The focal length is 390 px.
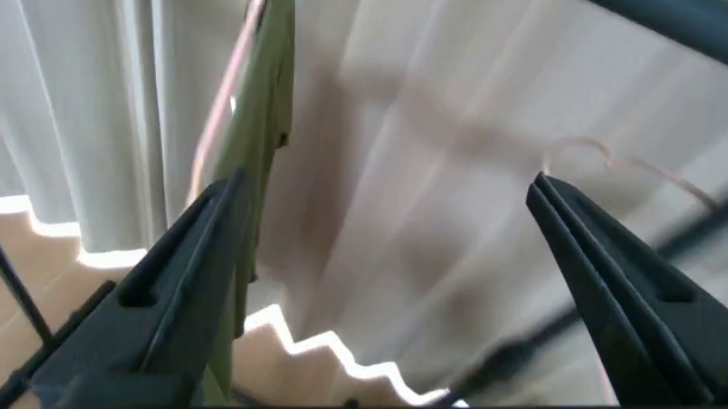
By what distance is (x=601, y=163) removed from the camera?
0.50 m

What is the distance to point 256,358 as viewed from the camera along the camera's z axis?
0.98 m

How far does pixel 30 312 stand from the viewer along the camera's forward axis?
87.9cm

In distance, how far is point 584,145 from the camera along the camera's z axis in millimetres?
484

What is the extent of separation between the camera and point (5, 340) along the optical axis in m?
0.83

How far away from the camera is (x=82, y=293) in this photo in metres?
0.93

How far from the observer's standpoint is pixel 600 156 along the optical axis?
19.34 inches

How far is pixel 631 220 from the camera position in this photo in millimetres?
557
